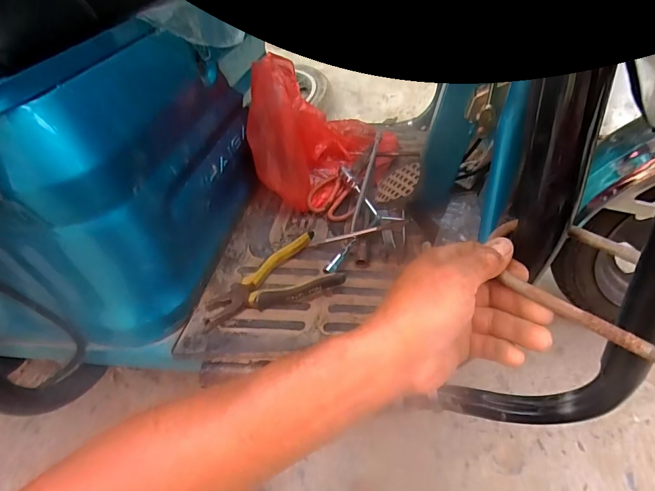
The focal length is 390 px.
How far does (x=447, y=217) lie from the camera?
591 millimetres

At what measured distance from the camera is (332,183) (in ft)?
2.36

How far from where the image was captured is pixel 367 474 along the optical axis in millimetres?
645

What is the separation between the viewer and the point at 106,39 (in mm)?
406

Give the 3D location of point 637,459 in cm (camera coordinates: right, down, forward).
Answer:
(49.1, 33.9, 59.9)

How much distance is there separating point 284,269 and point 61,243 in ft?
0.91

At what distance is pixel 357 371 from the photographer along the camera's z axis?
0.805ft

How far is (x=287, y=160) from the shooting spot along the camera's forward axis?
2.128ft

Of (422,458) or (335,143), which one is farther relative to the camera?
(335,143)

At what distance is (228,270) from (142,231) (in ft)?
0.57

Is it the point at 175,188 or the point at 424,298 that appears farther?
the point at 175,188

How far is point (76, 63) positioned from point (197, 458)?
14.04 inches

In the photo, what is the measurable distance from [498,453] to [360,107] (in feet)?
3.85

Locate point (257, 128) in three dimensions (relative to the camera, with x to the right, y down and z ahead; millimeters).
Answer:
(-115, -194, 658)

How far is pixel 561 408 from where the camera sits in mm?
367

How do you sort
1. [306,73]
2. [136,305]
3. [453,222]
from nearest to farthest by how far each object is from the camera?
[136,305], [453,222], [306,73]

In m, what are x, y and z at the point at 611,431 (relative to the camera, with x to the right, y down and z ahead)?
(0.474, 0.312, 0.634)

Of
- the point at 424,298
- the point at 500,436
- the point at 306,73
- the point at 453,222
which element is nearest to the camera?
the point at 424,298

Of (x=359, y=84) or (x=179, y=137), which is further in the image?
(x=359, y=84)

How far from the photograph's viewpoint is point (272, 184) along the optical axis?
67.4cm

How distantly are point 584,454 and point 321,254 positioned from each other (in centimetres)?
53.3

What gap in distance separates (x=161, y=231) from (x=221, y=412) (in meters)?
0.30

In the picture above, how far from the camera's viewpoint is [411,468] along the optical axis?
0.63 meters
